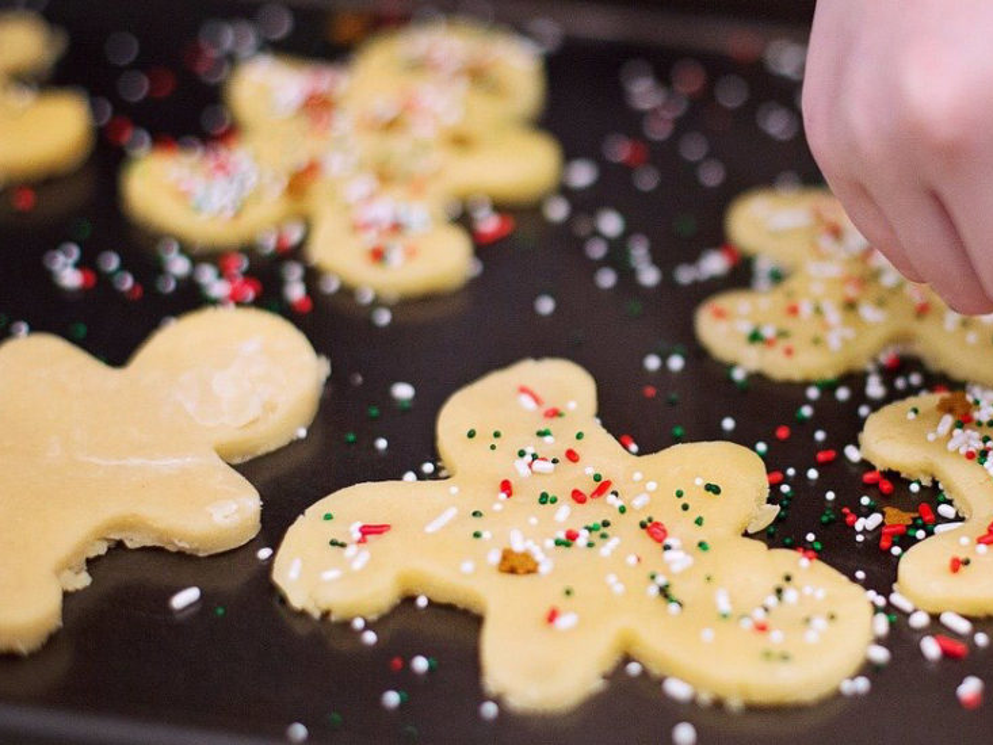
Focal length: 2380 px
How far off is the spot at <676, 400> from the raw cookie dough seen at <585, 556>?
Options: 4.9 cm | 2.1 cm | 1.4 cm | 3.2 cm

4.9 cm

distance the spot at <619, 615> and the spot at <186, 621>
Options: 13.7 cm | 27.6 cm | 55.4 cm | 6.8 cm

6.8 cm

What is the distance between the camera and the raw cookie dough seen at <585, 556>?
Options: 4.1 cm | 18.0 cm | 37.8 cm | 8.6 cm

37.8 cm

whats closer to the camera the spot at <676, 400> or the spot at <976, 31>
Options: the spot at <976, 31> | the spot at <676, 400>

the spot at <976, 31>

Estimate depth: the spot at <619, 615>.
Options: 36.7 cm | 108.5 cm | 63.1 cm

36.7 cm

Let me know the depth of the spot at <186, 621>.
Options: 70.7 cm | 37.2 cm

37.2 cm

